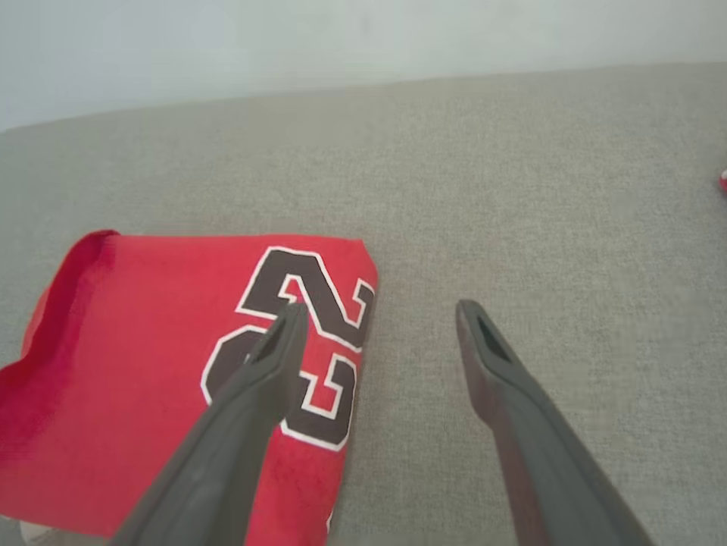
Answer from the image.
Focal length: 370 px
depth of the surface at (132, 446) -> 187 mm.
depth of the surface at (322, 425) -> 171 mm.
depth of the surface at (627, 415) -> 172 mm.
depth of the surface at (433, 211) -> 266 mm.
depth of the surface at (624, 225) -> 230 mm.
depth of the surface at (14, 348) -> 274 mm.
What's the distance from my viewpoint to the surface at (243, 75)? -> It's roughly 576 mm from the lens.
